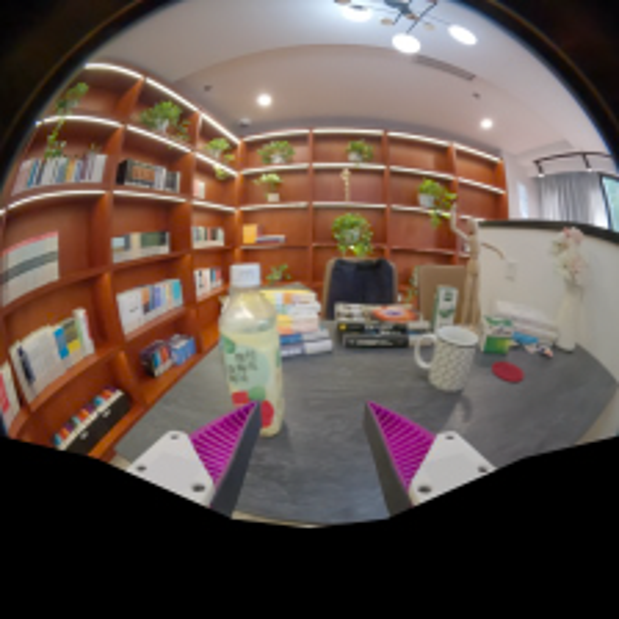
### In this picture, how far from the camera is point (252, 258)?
Its depth is about 275 cm.

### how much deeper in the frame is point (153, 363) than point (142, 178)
It's 29 cm farther away.

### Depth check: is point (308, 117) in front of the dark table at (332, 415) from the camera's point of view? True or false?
false

